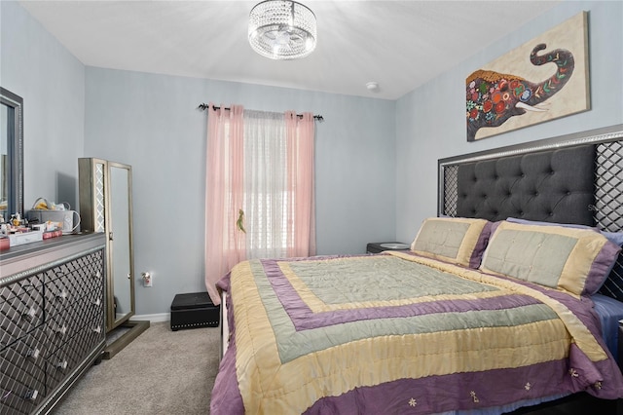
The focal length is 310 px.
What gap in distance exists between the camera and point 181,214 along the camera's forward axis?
3.15 metres

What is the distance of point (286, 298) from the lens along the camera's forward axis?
1404mm

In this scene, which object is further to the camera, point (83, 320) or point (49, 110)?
point (49, 110)

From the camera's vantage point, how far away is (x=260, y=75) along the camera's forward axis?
3.09m

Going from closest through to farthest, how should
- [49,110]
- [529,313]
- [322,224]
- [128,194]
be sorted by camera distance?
[529,313]
[49,110]
[128,194]
[322,224]

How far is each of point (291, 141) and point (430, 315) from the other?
100 inches

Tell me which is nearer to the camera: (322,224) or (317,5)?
(317,5)

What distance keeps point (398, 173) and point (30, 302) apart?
3.46 m

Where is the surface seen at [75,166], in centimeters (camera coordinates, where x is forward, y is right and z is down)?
(277, -214, -38)

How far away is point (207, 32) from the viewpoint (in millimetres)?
2316

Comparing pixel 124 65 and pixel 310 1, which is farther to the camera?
pixel 124 65

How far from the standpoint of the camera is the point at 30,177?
2137 mm

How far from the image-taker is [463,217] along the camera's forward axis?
104 inches

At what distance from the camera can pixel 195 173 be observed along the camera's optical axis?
10.4 ft

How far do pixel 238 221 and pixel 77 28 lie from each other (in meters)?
2.00

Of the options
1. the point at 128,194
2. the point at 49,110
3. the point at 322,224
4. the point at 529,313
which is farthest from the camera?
the point at 322,224

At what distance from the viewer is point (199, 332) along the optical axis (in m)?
2.79

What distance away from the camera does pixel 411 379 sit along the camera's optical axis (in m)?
1.10

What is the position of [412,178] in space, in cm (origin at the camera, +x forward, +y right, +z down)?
(350, 116, -33)

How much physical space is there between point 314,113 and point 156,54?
1.66 metres

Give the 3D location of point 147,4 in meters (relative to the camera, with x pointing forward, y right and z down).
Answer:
(2.00, -1.07, -1.33)

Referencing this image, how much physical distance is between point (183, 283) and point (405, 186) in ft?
8.84

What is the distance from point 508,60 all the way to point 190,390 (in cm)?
318
